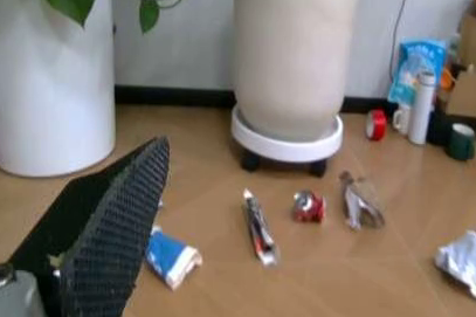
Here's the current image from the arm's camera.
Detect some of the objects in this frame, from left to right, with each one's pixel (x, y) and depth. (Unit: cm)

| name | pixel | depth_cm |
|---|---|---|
| blue and white packet | [172, 260] | 80.5 |
| toothpaste tube | [266, 248] | 91.0 |
| crushed red can | [309, 207] | 102.3 |
| red tape roll | [377, 119] | 151.0 |
| blue and white packet | [415, 57] | 163.9 |
| white bottle | [426, 81] | 150.4 |
| dark green mug | [461, 145] | 145.4 |

